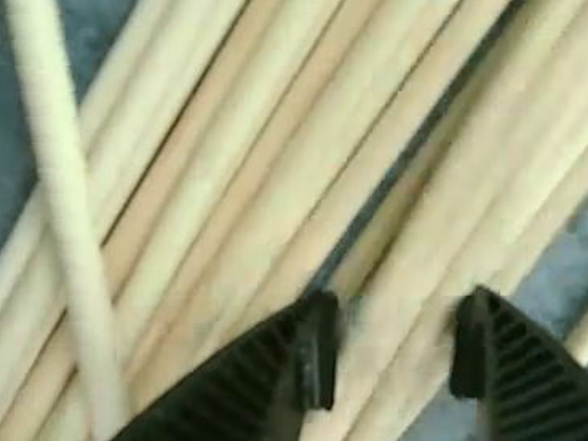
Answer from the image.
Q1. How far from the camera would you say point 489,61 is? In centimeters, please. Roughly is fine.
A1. 12 cm.

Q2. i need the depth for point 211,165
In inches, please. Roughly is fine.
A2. 5 in.

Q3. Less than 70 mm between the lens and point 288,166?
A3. No.

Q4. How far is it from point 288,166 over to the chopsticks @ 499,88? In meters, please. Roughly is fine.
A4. 0.04 m.

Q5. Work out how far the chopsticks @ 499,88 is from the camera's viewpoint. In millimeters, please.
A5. 123 mm.

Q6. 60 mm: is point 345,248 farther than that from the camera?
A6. Yes.

